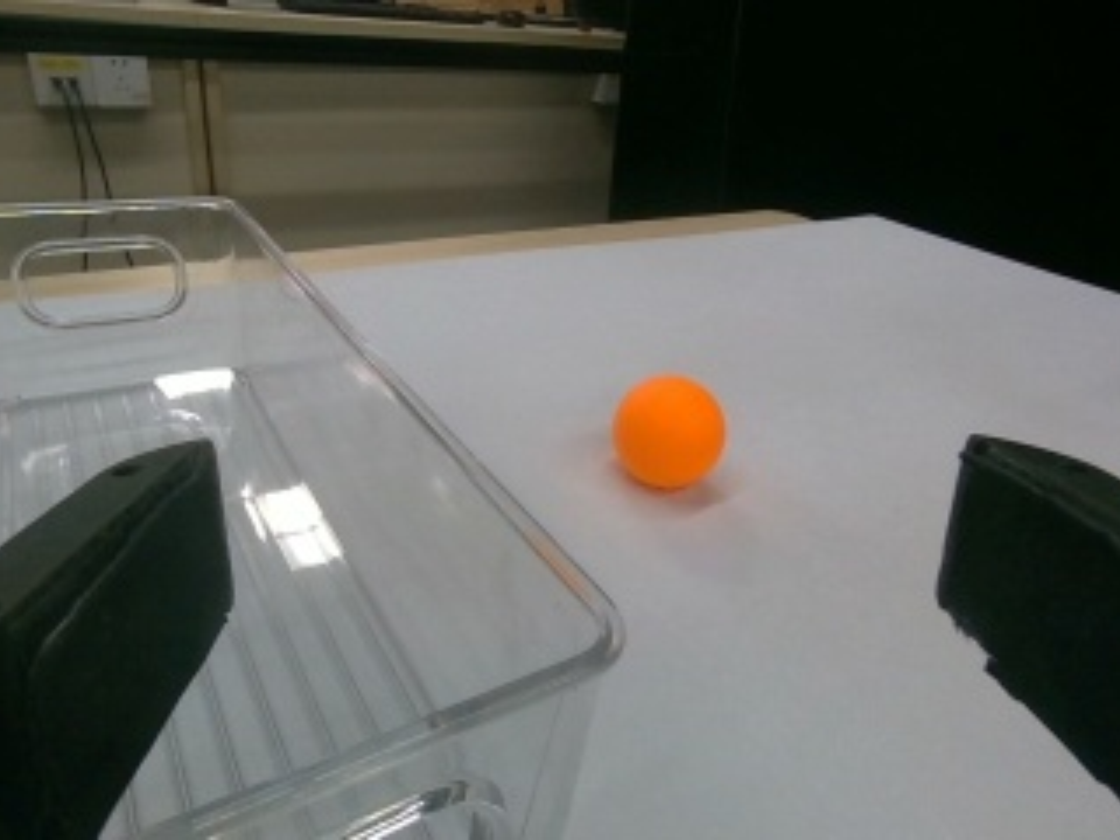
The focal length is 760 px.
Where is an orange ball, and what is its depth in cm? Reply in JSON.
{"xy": [670, 414], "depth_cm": 26.0}
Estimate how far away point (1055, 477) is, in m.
0.07
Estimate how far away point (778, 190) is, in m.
1.35
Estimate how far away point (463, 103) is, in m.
1.63
